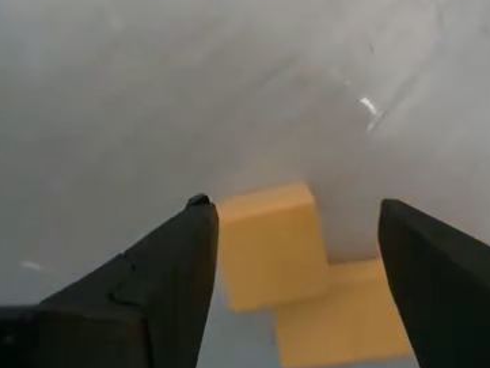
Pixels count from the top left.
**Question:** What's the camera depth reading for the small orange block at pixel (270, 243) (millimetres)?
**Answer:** Close to 122 millimeters.

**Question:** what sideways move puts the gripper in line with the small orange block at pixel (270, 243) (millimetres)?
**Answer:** Roughly 7 millimeters to the left.

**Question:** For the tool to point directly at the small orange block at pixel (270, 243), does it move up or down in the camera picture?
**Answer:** It's down.

